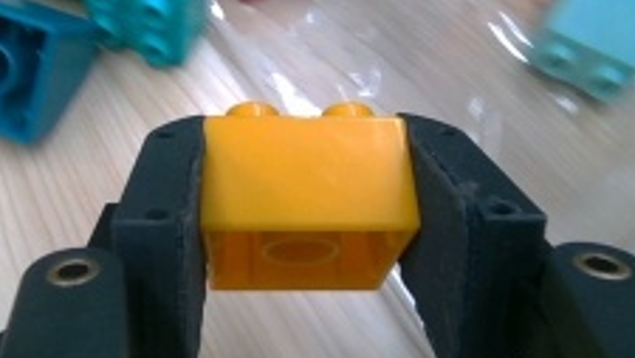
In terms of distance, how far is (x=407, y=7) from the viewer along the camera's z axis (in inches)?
8.43

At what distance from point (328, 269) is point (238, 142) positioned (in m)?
0.025

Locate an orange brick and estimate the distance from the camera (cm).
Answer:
(309,198), 9.2 cm

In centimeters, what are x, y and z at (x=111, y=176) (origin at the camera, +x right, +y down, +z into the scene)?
(-5.6, -0.1, 16.1)

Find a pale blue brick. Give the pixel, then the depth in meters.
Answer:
[608,15], 0.191 meters

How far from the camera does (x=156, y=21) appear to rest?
16.3cm

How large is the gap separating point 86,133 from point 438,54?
116mm

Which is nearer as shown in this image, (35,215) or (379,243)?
(379,243)

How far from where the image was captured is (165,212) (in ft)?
0.237

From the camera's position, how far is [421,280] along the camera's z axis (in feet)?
0.306

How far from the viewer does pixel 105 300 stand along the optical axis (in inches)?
2.46

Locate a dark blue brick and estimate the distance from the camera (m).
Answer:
(1, 66), 0.156 m

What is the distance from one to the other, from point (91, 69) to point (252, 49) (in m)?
0.050

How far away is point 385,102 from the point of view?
0.191 metres

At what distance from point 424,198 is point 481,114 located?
4.51 inches

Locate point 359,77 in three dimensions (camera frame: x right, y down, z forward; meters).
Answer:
(0.013, -0.032, 0.194)

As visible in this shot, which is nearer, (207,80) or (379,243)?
(379,243)

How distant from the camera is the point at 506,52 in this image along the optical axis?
8.36 inches

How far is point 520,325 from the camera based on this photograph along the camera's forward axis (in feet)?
0.262
